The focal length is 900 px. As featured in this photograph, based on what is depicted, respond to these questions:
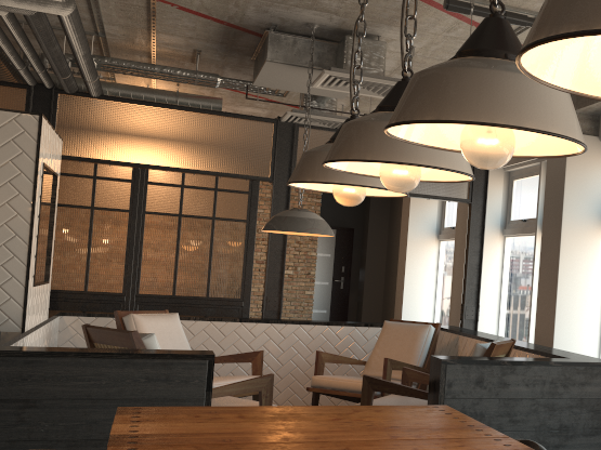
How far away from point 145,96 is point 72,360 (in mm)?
5331

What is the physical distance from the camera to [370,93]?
748 centimetres

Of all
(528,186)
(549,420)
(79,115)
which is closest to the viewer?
(549,420)

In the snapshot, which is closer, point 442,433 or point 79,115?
point 442,433

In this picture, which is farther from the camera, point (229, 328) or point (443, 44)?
point (229, 328)

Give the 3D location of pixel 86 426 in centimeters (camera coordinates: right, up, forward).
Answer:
(-98, -100, 510)

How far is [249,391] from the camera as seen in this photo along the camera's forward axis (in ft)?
19.5

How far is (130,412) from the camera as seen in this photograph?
340 cm

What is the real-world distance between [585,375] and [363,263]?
35.5 feet

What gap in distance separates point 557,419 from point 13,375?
9.26 ft

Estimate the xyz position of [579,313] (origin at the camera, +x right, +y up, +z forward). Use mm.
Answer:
(2342, -769, 7759)

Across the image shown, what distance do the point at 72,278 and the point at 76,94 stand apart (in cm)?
196

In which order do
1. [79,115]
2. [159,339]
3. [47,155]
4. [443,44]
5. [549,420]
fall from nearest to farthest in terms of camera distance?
1. [549,420]
2. [47,155]
3. [443,44]
4. [159,339]
5. [79,115]

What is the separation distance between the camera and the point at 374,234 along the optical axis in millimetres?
16081

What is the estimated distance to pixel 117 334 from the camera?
18.8ft

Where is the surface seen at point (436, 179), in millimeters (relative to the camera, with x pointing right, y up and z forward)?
(339, 125, 2436)

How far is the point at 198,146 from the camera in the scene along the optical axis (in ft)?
30.9

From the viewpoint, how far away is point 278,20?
7.19 metres

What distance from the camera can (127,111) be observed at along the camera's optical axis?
9.35 m

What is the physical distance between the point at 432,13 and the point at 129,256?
4989 mm

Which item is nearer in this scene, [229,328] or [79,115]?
[229,328]

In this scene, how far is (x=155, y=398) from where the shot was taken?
515cm

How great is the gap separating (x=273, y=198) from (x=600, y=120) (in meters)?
3.30
